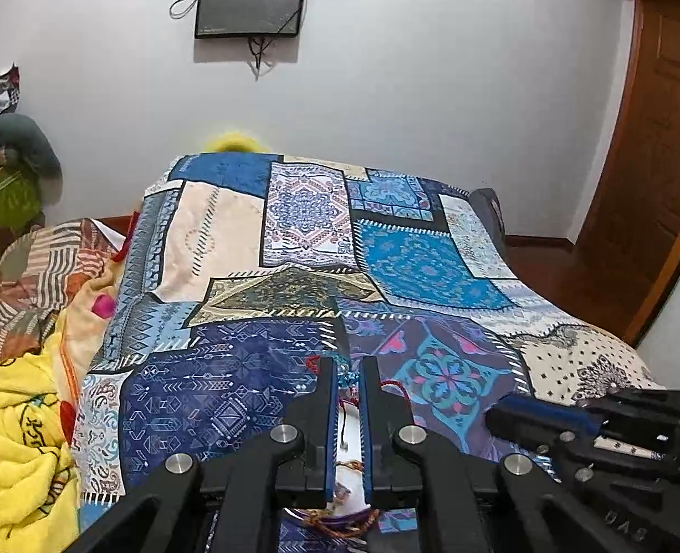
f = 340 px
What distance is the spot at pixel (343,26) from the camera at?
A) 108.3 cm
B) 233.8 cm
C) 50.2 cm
A
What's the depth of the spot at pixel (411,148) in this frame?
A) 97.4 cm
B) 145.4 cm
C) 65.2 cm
B
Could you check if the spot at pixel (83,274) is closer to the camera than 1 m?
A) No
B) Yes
B
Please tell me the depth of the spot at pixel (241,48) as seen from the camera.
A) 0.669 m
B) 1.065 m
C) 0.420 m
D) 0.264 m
B
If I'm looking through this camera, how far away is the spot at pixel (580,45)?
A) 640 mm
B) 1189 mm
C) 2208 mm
B
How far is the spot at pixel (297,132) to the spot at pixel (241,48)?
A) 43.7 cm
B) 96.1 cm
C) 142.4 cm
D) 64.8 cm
A
